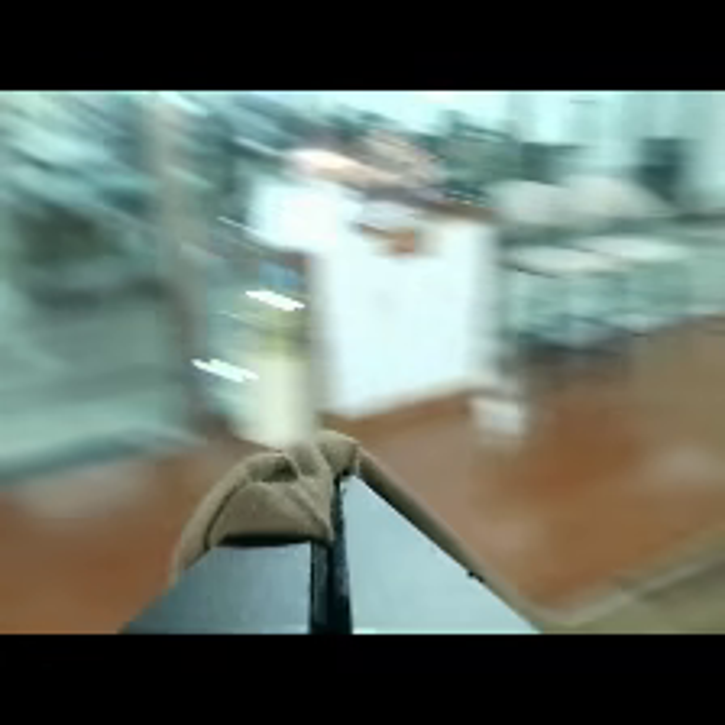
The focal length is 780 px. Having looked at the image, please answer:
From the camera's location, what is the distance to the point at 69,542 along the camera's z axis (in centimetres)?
127.8

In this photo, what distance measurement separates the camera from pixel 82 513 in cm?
135.8

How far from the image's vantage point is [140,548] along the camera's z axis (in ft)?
4.14

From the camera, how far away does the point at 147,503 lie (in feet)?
4.55

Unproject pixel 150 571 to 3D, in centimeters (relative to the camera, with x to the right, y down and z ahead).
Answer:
(-29.1, 30.6, 120.9)

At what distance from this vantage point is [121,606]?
3.713 ft

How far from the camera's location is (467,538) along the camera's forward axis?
4.280 feet

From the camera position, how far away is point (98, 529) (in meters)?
1.31

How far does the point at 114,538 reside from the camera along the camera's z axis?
1.29 m

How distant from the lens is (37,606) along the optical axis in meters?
1.13
